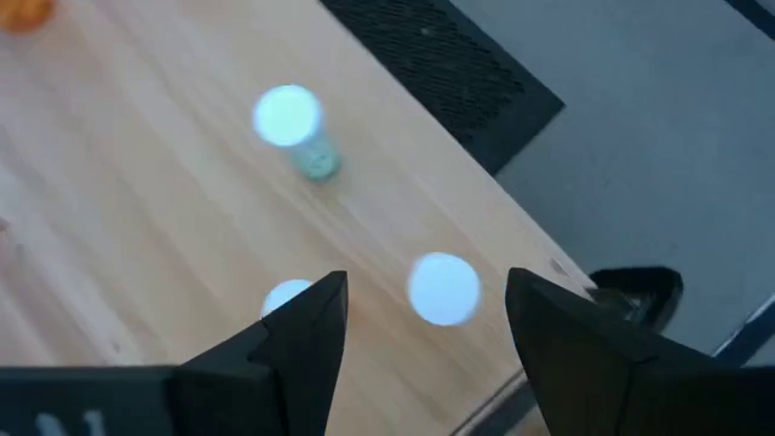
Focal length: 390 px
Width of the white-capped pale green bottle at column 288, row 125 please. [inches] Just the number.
0.9

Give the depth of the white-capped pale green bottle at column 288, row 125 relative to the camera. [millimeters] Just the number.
155

